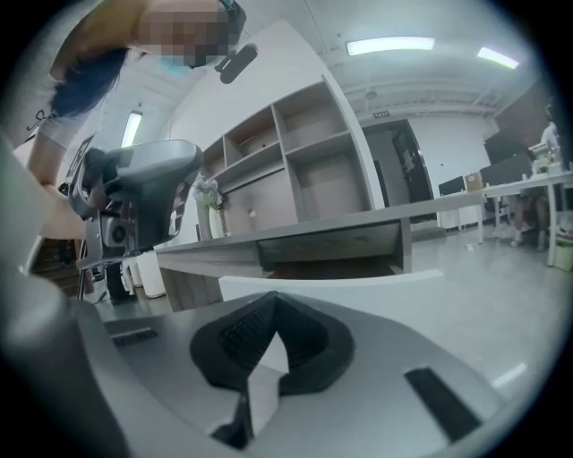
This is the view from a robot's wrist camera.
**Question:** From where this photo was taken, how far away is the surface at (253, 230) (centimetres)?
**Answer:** 73.7 cm

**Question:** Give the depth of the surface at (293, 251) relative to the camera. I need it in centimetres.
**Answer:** 19.6 cm

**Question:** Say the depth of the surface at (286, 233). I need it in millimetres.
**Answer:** 138 mm

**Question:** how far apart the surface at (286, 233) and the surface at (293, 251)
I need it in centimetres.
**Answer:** 6.5 cm

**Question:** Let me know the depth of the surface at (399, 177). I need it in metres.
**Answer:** 2.515 m

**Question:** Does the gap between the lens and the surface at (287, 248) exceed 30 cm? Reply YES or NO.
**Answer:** NO

